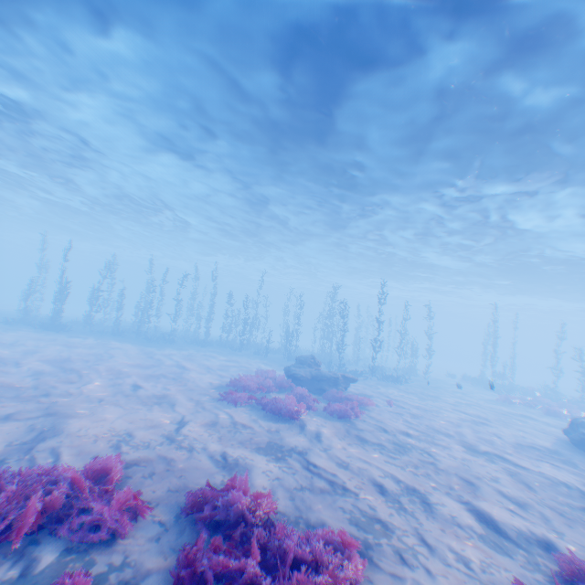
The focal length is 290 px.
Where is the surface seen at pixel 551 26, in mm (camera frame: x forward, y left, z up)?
(8086, -7164, 7366)

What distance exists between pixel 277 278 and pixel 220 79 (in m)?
53.8

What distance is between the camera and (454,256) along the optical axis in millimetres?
29938

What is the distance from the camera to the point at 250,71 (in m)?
11.1

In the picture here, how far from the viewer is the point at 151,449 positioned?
7.15 meters

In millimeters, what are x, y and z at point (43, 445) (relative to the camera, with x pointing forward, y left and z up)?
(6582, 5605, -3445)

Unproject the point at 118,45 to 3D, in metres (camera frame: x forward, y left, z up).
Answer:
(10.86, 6.46, 9.18)

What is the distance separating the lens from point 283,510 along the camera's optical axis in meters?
5.61

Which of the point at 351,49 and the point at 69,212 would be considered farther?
the point at 69,212

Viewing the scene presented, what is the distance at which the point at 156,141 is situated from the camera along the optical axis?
17.0 meters

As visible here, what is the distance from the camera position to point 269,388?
14602 millimetres

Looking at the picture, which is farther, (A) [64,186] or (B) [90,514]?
(A) [64,186]

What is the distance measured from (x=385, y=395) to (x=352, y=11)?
1785 cm

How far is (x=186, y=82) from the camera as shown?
1217cm

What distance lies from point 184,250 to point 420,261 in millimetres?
36858

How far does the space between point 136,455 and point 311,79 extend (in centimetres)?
1330

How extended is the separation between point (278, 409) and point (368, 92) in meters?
12.7

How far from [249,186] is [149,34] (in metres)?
11.1

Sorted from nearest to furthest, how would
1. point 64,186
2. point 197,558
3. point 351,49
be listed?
point 197,558 < point 351,49 < point 64,186

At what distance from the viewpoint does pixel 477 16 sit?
8141 mm

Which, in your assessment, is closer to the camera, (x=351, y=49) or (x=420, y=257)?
(x=351, y=49)

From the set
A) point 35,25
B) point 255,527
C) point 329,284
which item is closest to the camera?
point 255,527

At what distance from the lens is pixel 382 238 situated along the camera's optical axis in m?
27.7
